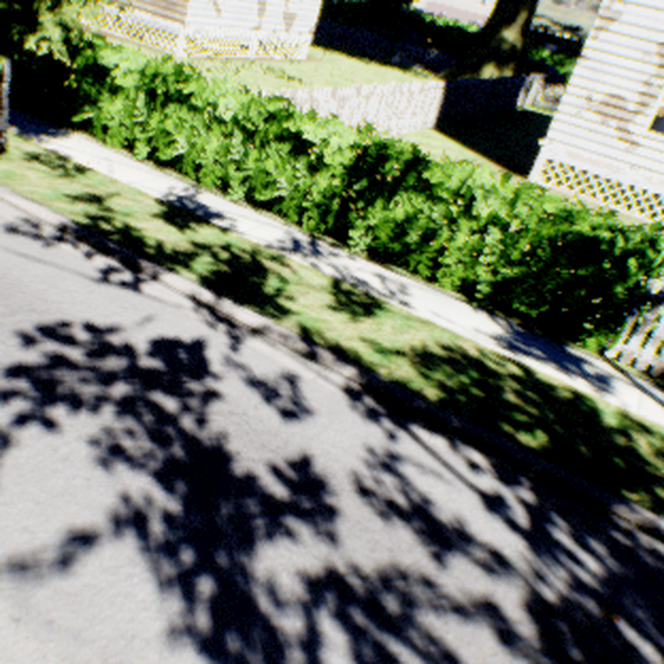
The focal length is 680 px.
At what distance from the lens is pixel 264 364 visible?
290 inches

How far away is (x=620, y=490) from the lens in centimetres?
705

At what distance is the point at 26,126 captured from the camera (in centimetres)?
1200

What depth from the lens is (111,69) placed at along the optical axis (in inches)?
463

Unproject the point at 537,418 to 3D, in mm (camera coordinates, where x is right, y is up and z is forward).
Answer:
(2177, -917, 7834)

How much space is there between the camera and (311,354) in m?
7.74

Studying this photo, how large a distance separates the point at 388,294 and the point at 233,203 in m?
3.37

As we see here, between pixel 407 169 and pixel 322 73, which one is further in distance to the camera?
pixel 322 73

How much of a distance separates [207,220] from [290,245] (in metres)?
1.35

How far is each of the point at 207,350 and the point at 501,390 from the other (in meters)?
3.40

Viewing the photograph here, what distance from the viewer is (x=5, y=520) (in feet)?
14.9

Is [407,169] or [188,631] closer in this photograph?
[188,631]

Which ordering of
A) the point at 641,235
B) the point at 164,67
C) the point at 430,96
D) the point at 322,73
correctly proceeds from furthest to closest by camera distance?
the point at 322,73
the point at 430,96
the point at 164,67
the point at 641,235

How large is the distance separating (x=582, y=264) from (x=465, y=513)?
471 centimetres

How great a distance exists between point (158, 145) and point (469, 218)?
5.50 metres

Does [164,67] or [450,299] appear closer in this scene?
[450,299]

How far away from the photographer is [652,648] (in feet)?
18.1

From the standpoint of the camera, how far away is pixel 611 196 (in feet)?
68.2

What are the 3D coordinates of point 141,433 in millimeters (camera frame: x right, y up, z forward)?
(-1677, -869, 5789)

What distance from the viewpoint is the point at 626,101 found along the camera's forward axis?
18.0m

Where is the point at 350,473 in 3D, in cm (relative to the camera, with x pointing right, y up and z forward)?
(12, -125, 620)

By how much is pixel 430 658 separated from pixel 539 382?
456 cm

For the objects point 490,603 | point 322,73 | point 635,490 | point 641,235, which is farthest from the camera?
point 322,73
